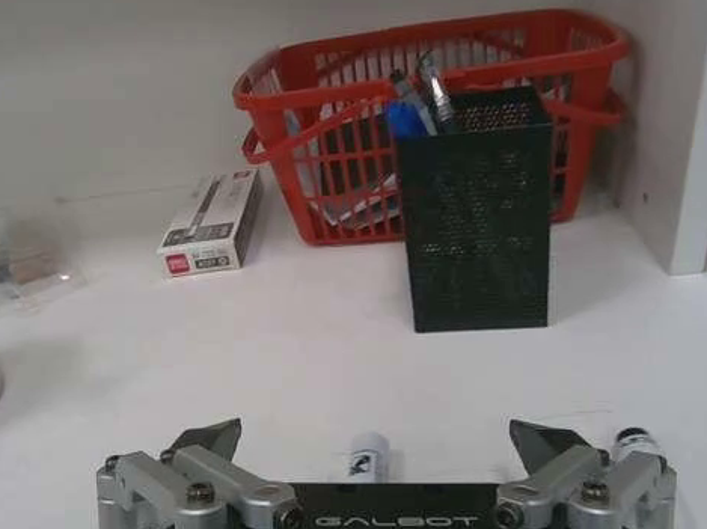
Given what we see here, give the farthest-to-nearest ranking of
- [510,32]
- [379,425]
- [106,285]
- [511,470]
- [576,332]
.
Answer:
[510,32] > [106,285] > [576,332] > [379,425] > [511,470]

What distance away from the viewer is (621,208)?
402mm

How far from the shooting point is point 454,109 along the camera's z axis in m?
0.325

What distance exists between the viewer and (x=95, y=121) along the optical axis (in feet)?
1.782

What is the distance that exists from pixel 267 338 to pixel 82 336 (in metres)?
0.123

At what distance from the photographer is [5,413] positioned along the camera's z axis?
30.5 centimetres

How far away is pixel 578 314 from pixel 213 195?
29.7cm

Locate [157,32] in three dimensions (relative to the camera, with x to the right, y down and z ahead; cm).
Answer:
(-16.5, -19.5, 50.2)

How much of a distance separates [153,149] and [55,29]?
12.4 cm

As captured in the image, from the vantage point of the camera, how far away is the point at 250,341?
0.331 m

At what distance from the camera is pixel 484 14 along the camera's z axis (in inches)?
19.02

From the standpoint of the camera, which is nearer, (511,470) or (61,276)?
(511,470)

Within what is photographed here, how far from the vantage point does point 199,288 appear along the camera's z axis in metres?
0.392

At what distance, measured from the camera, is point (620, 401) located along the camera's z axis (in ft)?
0.832

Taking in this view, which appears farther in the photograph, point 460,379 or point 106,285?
point 106,285

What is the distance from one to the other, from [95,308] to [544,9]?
39.9 centimetres

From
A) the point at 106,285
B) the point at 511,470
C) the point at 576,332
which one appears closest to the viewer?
the point at 511,470

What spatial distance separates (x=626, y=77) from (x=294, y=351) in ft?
0.881

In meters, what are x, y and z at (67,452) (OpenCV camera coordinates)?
(-0.137, 0.090, 0.273)

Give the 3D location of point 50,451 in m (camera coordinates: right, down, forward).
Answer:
(-0.146, 0.090, 0.275)

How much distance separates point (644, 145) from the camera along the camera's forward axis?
1.169 ft

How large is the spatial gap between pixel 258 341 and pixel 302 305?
4.0cm

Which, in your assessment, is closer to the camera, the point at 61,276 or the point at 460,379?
the point at 460,379
